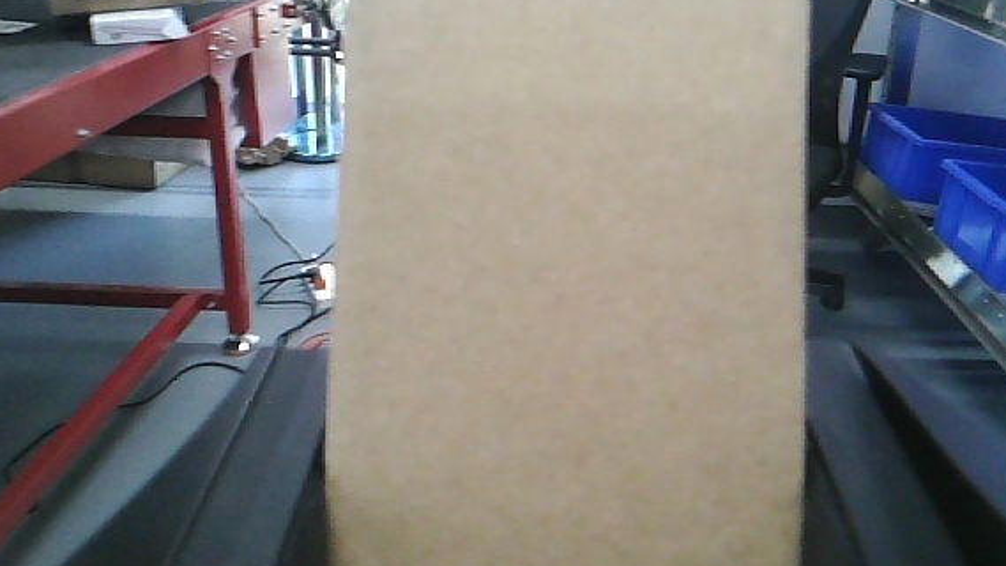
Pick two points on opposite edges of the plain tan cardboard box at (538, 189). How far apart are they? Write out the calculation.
Real size: about 4.3 cm
Opposite edges: (342, 186), (803, 195)
Size in pixels = sqrt((803 - 342)^2 + (195 - 186)^2) = 461 px
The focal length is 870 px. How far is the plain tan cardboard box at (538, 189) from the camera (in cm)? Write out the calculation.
Distance = focal length * real size / size in pixels = 870 * 4.3 / 461 = 8.1 cm
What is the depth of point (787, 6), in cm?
8.1
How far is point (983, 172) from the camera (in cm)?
199.1
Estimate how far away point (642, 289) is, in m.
0.080
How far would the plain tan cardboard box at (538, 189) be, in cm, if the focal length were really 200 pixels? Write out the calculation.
Distance = focal length * real size / size in pixels = 200 * 4.3 / 461 = 1.9 cm
